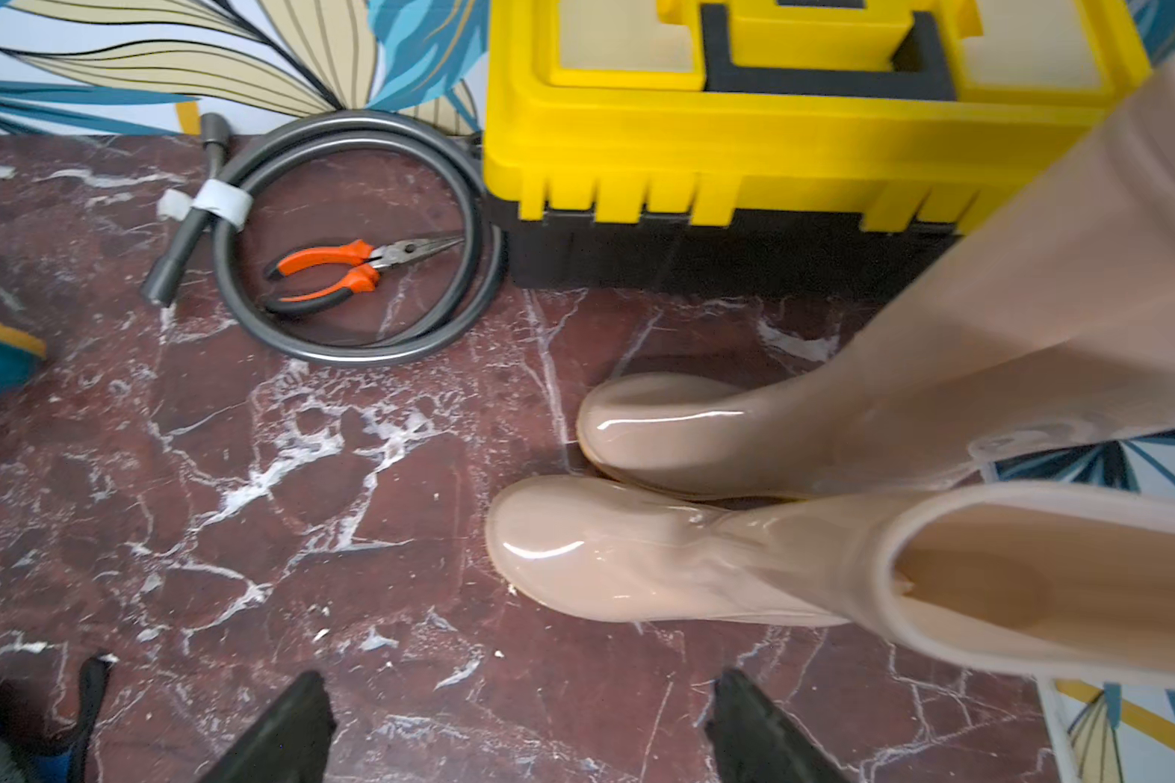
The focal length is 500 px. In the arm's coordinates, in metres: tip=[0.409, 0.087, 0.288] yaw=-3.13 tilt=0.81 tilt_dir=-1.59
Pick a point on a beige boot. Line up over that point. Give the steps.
Beige boot: pixel (1070, 332)
Going straight down, the gripper lands at: (509, 627)
Offset right in the picture ≈ 0.190 m
Offset up in the picture ≈ 0.099 m
Picture right, in the arm's axes = (cos(yaw), sin(yaw)) = (cos(-3.13), sin(-3.13)) = (-1.000, -0.012)
Picture up, in the arm's axes = (-sin(yaw), cos(yaw)) = (0.012, -1.000)
Move = offset right × picture right + offset up × picture up = 0.190 × (-1.000, -0.012) + 0.099 × (0.012, -1.000) = (-0.189, -0.101) m
Target = tip + move = (0.409, 0.087) + (-0.189, -0.101) = (0.220, -0.014) m
Distance to move = √((-0.189)² + (-0.101)²) = 0.214 m
Already lined up (within 0.02 m)? 0.214 ≥ 0.02, so no
